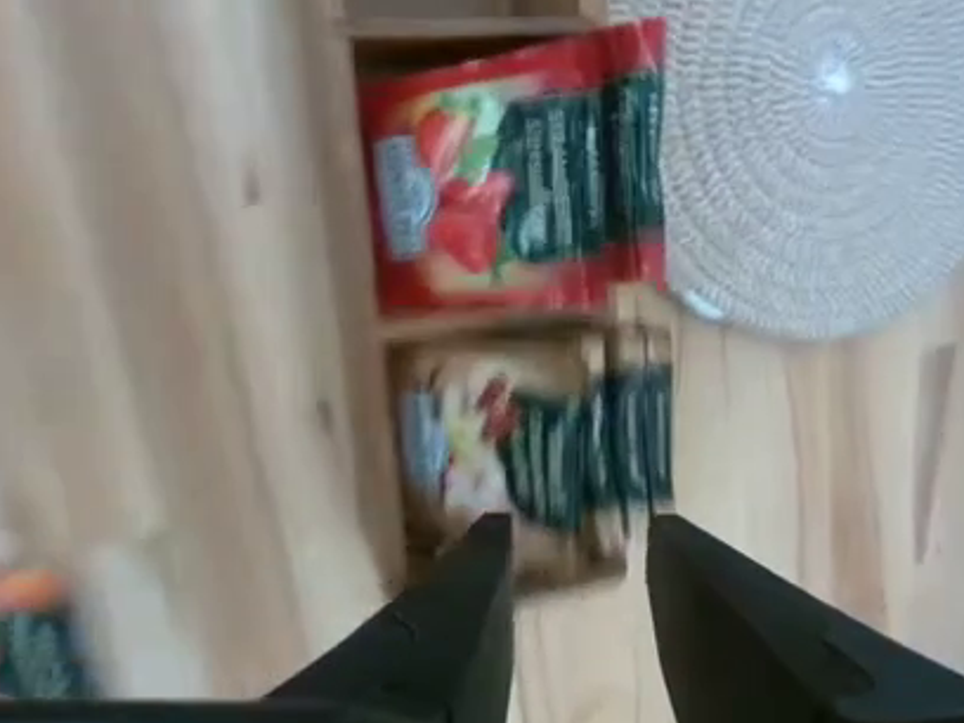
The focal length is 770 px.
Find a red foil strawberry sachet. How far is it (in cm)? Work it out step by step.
Position in the image: (509, 135)
Edges: (510, 52), (535, 309)
Size in pixels = sqrt((535 - 510)^2 + (309 - 52)^2) = 258 px
Real size ≈ 6.7 cm
Distance from the camera = focal length * real size / size in pixels = 770 * 6.7 / 258 = 20.0 cm
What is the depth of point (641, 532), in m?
0.23
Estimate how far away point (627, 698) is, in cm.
32.6
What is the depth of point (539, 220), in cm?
20.5
